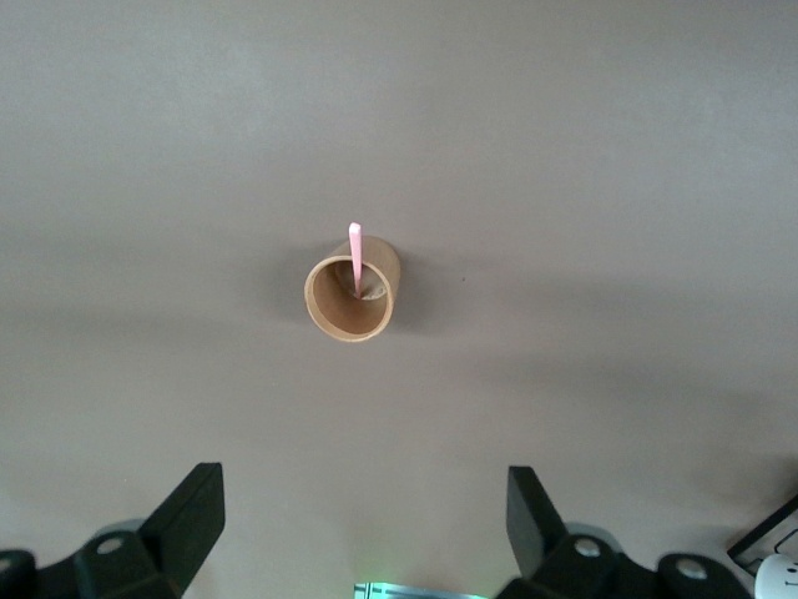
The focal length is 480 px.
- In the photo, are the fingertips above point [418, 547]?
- Yes.
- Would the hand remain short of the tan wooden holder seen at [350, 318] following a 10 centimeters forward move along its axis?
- Yes
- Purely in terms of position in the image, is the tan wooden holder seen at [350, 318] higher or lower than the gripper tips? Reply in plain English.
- The tan wooden holder seen at [350, 318] is higher in the image.
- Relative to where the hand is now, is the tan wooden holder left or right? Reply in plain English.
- To bring the tool in line with the tan wooden holder, nudge it left.
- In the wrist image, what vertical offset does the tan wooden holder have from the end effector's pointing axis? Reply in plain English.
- The vertical component of the tan wooden holder's offset from the gripper axis, in the wrist image, is 0.5 centimeters up.
